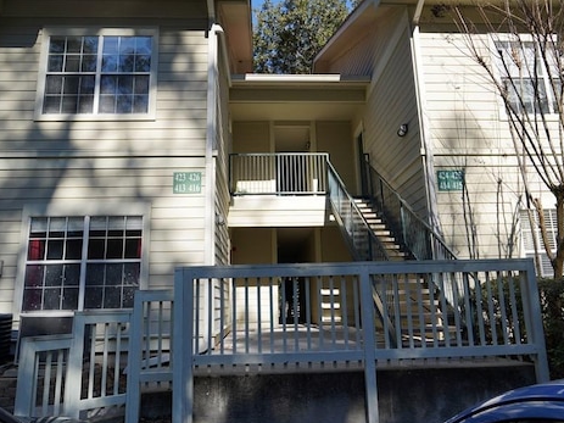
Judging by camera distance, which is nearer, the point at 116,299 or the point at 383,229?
the point at 116,299

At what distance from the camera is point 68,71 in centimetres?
838

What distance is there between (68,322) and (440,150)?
23.5 ft

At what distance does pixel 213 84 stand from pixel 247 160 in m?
4.25

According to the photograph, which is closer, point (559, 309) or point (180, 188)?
point (559, 309)

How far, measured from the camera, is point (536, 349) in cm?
458

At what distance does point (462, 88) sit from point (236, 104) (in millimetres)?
5790

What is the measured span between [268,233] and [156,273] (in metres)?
4.95

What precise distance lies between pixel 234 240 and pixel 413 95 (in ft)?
20.1

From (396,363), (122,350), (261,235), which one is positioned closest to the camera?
(396,363)

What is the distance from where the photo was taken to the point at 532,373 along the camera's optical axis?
4.61 meters

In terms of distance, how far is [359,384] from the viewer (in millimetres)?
4494

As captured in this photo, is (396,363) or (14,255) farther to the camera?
(14,255)

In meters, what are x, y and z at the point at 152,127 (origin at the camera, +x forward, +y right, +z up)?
(8.20, -2.38, 1.55)

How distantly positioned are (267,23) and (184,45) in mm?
15060

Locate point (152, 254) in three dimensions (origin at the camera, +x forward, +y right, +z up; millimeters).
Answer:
(7752, -2228, -732)

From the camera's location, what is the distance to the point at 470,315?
462cm

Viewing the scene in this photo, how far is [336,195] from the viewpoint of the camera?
388 inches

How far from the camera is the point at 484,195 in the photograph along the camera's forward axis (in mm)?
8178

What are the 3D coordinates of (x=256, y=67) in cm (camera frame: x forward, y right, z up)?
(2274, -131, 741)

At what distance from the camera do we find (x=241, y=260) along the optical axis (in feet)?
39.9

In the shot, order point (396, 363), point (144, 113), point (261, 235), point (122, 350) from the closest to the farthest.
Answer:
point (396, 363) → point (122, 350) → point (144, 113) → point (261, 235)

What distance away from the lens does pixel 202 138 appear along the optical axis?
8181 mm
